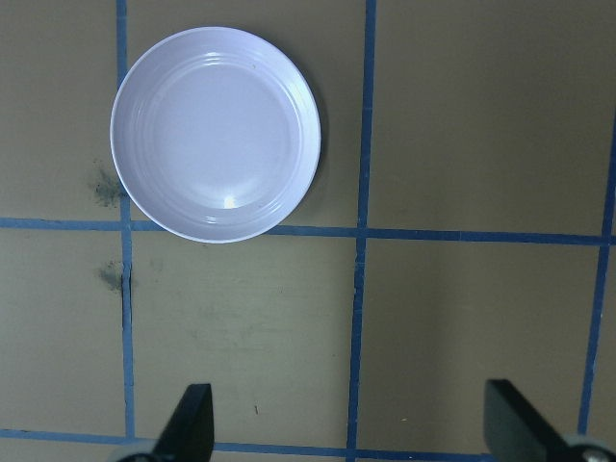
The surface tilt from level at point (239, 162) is 1°.
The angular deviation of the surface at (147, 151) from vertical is 64°.
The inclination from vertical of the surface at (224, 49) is 55°.
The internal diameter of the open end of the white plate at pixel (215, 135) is 18.8 centimeters.
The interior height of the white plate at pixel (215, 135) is 2.2 centimeters.
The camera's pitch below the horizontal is 82°.
